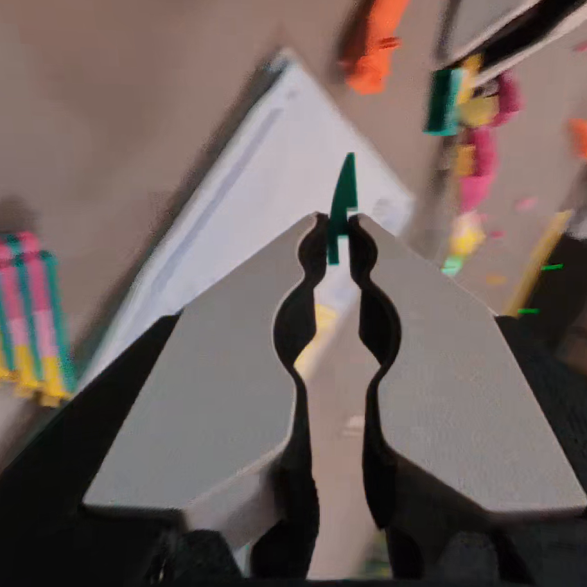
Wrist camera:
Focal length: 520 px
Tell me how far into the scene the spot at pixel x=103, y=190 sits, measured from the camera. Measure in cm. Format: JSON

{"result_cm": 15.2}

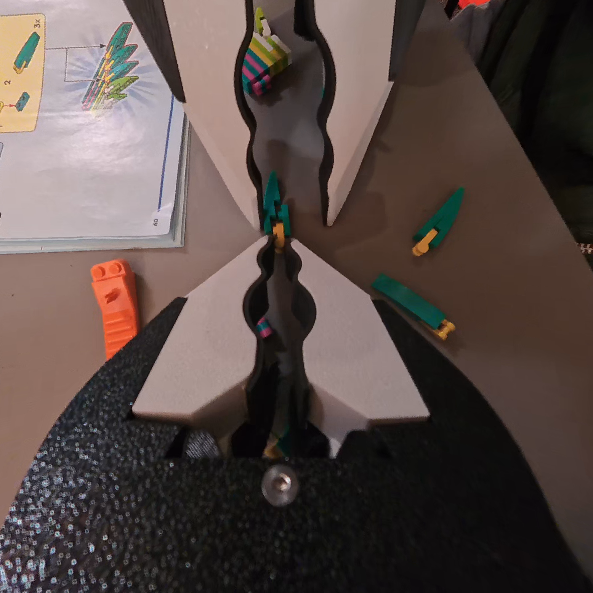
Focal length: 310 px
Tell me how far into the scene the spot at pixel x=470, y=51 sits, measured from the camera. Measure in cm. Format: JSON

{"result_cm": 27.4}

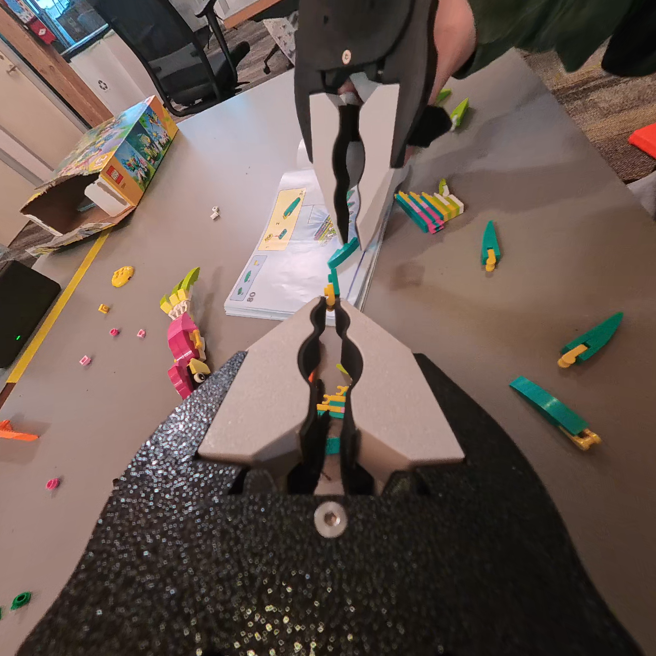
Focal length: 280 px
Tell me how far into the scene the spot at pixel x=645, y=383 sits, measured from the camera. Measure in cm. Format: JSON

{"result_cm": 12.9}

